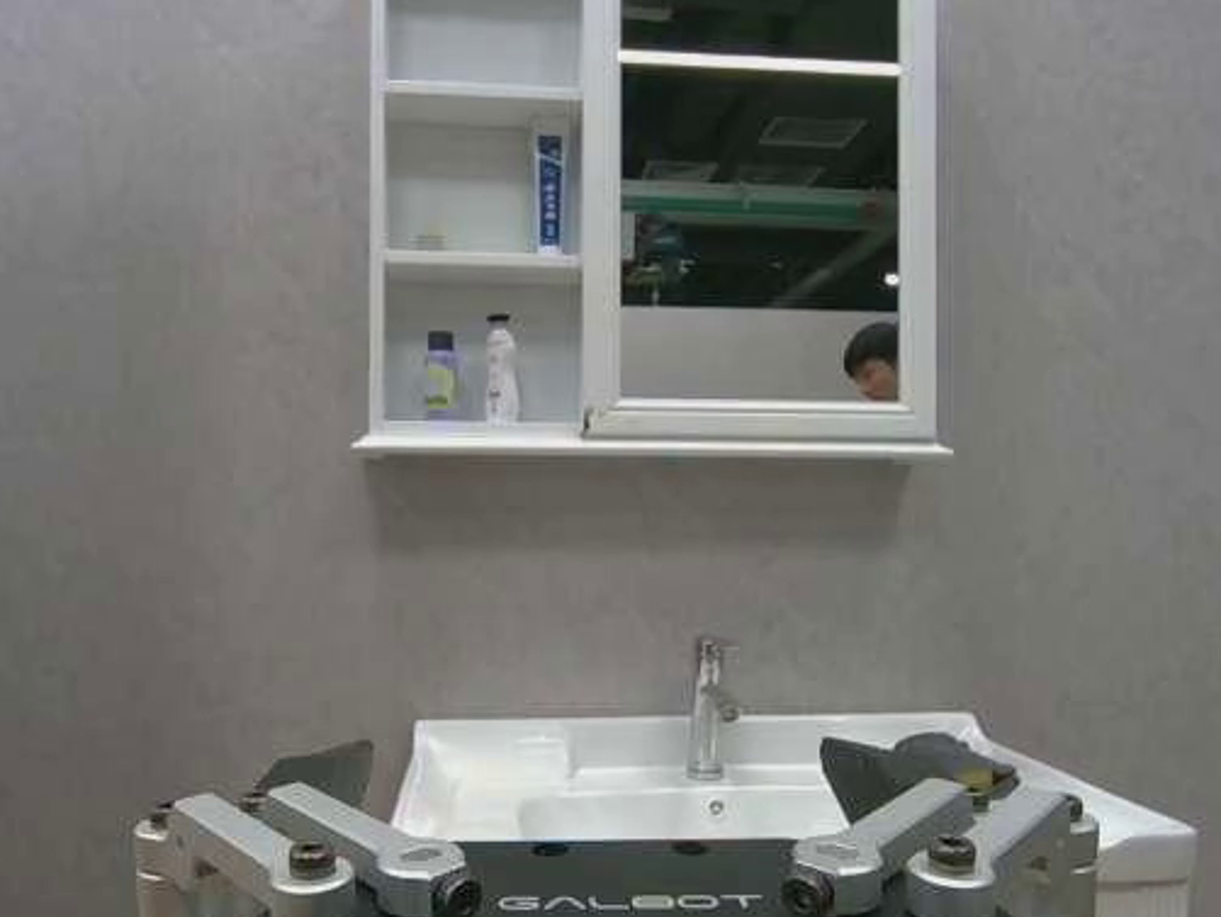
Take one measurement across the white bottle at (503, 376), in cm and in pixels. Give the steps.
Physical size ≈ 14.6 cm
Opposite edges: (503, 314), (503, 424)
Size in pixels = 424 − 314 = 110 px
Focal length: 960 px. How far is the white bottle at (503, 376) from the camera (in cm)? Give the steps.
Distance from the camera = focal length × physical size ÷ size in pixels = 960 × 14.6 ÷ 110 = 127.4 cm
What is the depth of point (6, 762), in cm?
129.9
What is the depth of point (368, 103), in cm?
132.8
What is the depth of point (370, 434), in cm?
122.5
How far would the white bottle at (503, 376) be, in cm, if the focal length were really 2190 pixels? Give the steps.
Distance from the camera = focal length × physical size ÷ size in pixels = 2190 × 14.6 ÷ 110 = 290.7 cm
